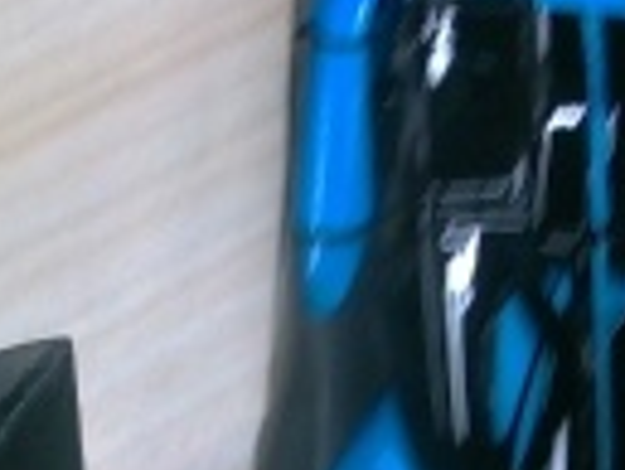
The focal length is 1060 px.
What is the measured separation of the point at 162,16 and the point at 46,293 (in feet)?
0.147

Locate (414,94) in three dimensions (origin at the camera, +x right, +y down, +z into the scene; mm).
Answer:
(12, -16, 120)

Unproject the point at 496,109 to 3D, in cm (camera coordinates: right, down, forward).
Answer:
(2.0, -1.3, 11.5)

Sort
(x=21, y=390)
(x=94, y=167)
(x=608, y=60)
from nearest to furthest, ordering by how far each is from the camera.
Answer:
1. (x=21, y=390)
2. (x=608, y=60)
3. (x=94, y=167)

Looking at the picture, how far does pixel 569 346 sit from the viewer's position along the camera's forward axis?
105 millimetres

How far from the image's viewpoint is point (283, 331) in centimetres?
11.5

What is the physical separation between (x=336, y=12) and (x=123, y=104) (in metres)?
0.038

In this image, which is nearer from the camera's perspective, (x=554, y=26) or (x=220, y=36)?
(x=554, y=26)

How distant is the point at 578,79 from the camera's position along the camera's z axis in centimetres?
11.6

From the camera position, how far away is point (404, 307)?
10.9 cm

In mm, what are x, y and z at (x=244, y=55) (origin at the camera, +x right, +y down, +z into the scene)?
(-9, -25, 154)

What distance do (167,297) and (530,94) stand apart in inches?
2.12

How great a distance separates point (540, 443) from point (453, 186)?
29mm

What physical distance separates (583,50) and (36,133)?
2.93 inches

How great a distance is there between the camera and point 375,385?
0.107 m

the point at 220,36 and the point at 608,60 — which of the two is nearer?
the point at 608,60

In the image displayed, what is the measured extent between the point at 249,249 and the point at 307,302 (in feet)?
0.097

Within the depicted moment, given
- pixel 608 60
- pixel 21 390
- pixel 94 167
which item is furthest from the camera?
pixel 94 167

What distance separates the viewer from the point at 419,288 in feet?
0.360

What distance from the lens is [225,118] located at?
0.150 meters

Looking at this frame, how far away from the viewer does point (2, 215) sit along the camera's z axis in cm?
14.3

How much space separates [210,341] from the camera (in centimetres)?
13.6

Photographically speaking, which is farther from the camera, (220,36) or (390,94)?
(220,36)
